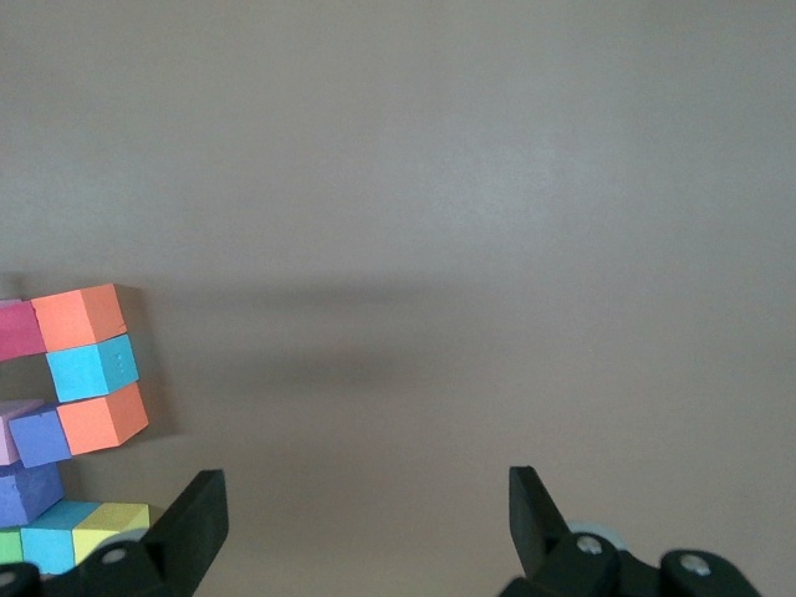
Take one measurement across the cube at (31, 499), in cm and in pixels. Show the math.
Real span ≈ 6.1 cm
Opposite edges: (31, 468), (31, 520)
Span in the image = 520 - 468 = 52 px
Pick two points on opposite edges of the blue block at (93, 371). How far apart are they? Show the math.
Real span ≈ 5.6 cm
Opposite edges: (87, 346), (99, 394)
Span in the image = sqrt((99 - 87)^2 + (394 - 346)^2) = 49 px
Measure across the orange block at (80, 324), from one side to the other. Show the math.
Real span ≈ 6.2 cm
Opposite edges: (73, 290), (85, 345)
Span in the image = sqrt((85 - 73)^2 + (345 - 290)^2) = 56 px
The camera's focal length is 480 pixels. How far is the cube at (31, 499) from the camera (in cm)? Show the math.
Depth = focal length * real span / span in the image = 480 * 6.1 / 52 = 56.3 cm
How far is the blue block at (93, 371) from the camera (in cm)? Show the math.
Depth = focal length * real span / span in the image = 480 * 5.6 / 49 = 54.9 cm
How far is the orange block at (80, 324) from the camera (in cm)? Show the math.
Depth = focal length * real span / span in the image = 480 * 6.2 / 56 = 53.1 cm
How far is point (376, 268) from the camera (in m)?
0.561
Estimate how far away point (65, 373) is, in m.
0.533
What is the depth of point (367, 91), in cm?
53.3
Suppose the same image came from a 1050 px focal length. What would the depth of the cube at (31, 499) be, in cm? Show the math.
Depth = focal length * real span / span in the image = 1050 * 6.1 / 52 = 123.2 cm
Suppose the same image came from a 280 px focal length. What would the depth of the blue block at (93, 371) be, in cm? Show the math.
Depth = focal length * real span / span in the image = 280 * 5.6 / 49 = 32.0 cm
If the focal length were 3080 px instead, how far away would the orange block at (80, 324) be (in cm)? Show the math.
Depth = focal length * real span / span in the image = 3080 * 6.2 / 56 = 341.0 cm
